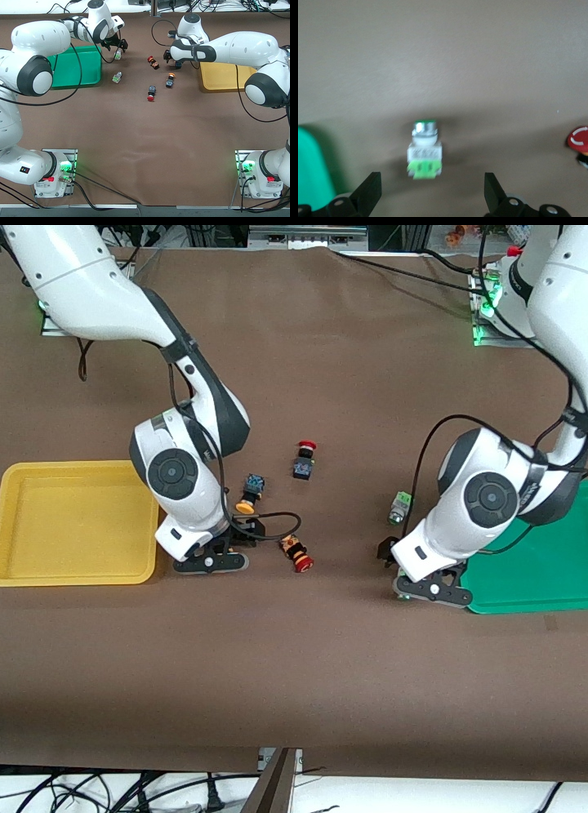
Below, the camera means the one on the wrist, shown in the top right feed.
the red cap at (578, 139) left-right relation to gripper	Right.
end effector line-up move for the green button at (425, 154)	Left: 10 millimetres; up: 14 millimetres.
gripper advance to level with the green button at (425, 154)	20 millimetres.
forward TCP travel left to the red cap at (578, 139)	50 millimetres.
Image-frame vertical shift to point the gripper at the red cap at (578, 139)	Up.
